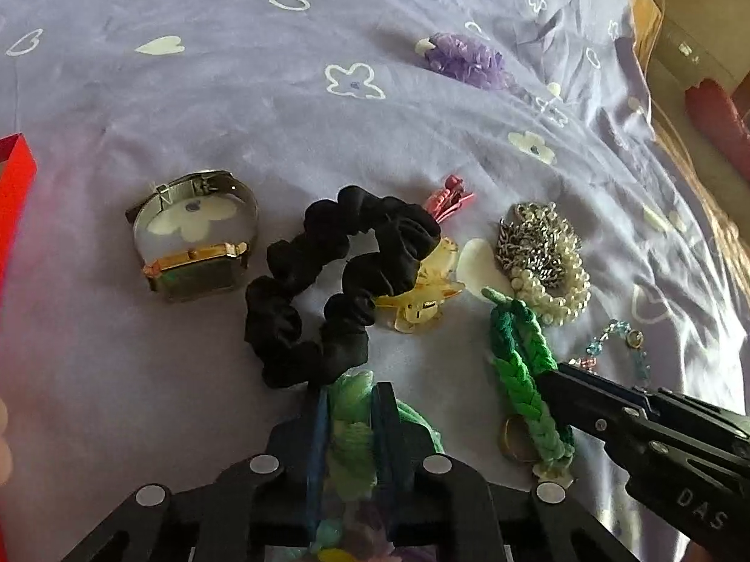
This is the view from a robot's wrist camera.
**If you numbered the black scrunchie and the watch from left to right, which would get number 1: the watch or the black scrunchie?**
the watch

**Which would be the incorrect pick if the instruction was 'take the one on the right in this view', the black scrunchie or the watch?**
the watch

